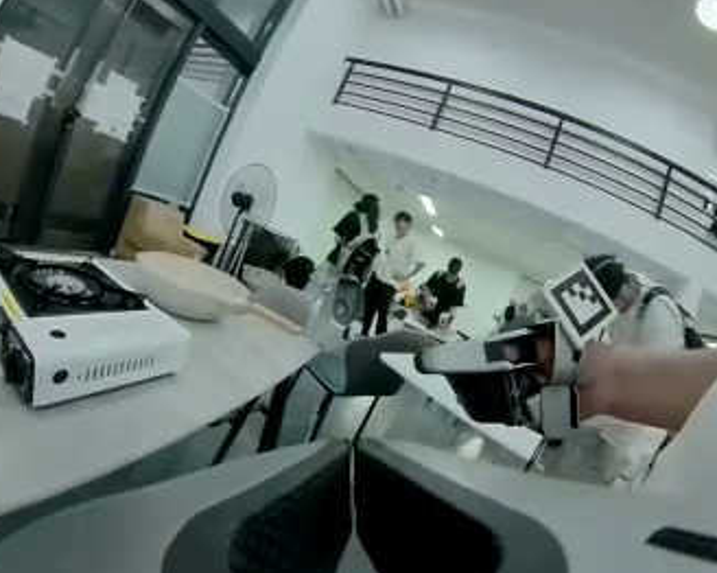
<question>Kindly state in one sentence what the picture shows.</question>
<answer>The picture shows a room in which cooking equipment rests on a table in the foreground, a person's arm with a marked device reaches in from the right, and other people occupy the area behind.</answer>
<question>Need the closer of the spot at pixel (265, 372) and the stove at pixel (73, 326) to the camera.</question>
<answer>The stove at pixel (73, 326) is the nearer one.</answer>
<question>Which has more distance from the camera: the spot at pixel (136, 204) or the spot at pixel (184, 206)?</question>
<answer>The spot at pixel (184, 206) sits farther back.</answer>
<question>Looking at this photo, is the spot at pixel (204, 228) or the spot at pixel (138, 427) farther from where the picture was taken?</question>
<answer>It would be the spot at pixel (204, 228).</answer>
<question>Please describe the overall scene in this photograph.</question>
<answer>The photograph shows a bright indoor space with white walls, viewed at a tilt, with a railed upper level above. A white table on the left holds a stove with a black top and a pale pan, while an arm with a device bearing a black-and-white square marker extends from the right. Several people are gathered around tables in the background, and an electric fan stands near the glass doors.</answer>
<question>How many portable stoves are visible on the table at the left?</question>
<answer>One portable stove</answer>
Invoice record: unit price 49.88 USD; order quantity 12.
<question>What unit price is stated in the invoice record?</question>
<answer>49.88 USD</answer>
